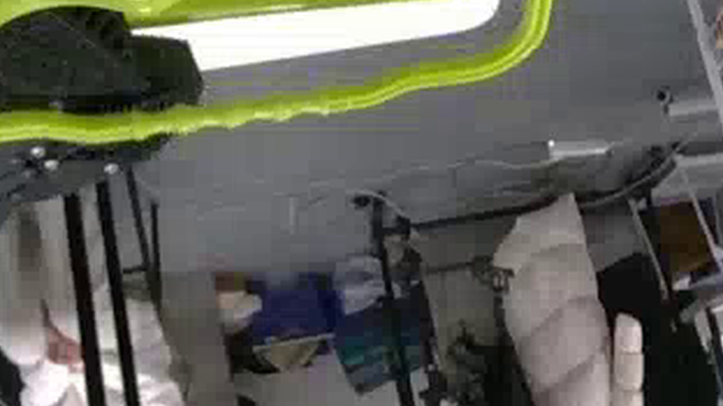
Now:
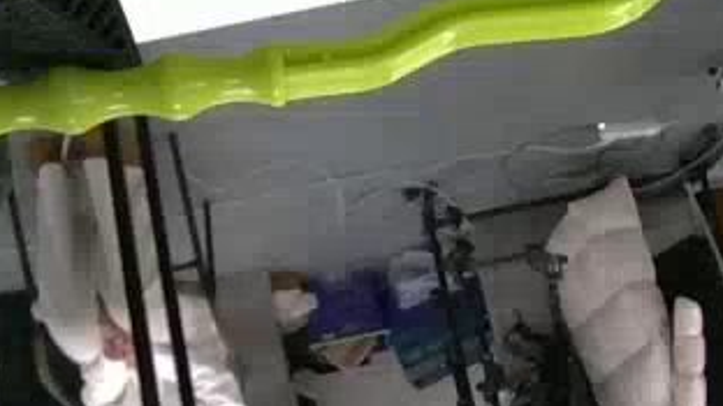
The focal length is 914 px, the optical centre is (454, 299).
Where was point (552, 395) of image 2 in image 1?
[495, 405]
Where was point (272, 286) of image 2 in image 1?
[216, 287]
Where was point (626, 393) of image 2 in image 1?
[566, 404]
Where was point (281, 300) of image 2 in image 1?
[225, 301]
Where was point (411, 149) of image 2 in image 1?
[363, 159]
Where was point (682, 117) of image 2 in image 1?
[628, 137]
